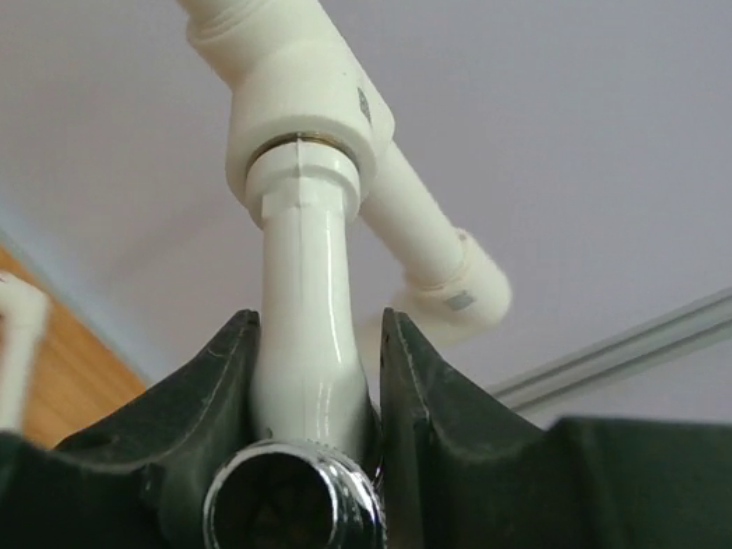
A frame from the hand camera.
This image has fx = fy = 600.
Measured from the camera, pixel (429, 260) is 9 in away.
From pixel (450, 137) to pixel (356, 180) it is 15 in.
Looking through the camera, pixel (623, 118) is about 20 in away.
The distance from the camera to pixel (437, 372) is 4 in.
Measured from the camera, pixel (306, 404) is 4 in away.
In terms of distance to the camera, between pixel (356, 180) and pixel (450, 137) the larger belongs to pixel (450, 137).
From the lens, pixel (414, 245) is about 9 in away.
